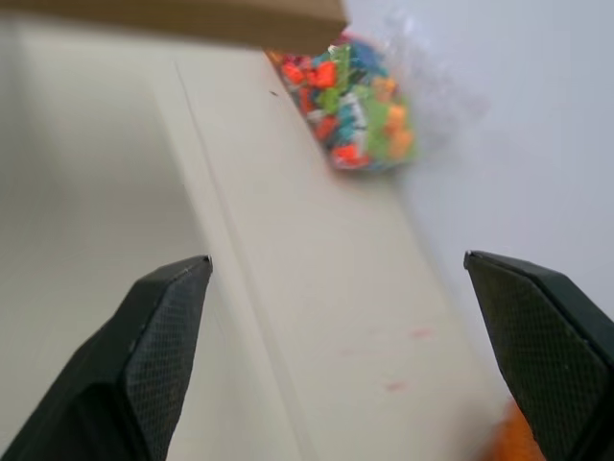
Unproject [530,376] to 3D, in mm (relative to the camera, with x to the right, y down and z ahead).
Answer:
(44, 29, 73)

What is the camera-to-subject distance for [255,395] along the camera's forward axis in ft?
0.753

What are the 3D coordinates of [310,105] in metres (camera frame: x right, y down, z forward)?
(0.009, -0.156, 0.469)

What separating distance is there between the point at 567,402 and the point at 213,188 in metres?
0.265

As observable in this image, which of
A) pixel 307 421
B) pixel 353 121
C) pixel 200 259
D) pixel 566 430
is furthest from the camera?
pixel 353 121

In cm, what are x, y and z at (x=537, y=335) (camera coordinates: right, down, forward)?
(4.5, 2.0, 7.1)

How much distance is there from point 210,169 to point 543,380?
10.74 inches

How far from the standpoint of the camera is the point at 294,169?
15.95 inches

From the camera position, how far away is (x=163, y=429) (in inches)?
2.68

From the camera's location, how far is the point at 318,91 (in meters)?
0.463

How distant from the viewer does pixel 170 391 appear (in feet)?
0.234

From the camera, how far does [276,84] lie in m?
0.466

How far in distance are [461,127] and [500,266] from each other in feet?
1.600

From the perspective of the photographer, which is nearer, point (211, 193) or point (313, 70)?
point (211, 193)

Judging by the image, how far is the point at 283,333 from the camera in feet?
0.897

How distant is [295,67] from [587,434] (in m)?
0.482

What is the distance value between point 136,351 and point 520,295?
0.241 ft

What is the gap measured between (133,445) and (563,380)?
2.89 inches

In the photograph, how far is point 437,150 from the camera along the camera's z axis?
0.535m

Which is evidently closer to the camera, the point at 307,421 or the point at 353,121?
the point at 307,421

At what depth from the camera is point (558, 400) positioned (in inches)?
2.57

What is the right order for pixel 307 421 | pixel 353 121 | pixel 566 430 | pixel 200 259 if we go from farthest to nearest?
pixel 353 121 > pixel 307 421 > pixel 200 259 > pixel 566 430

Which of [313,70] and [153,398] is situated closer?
[153,398]
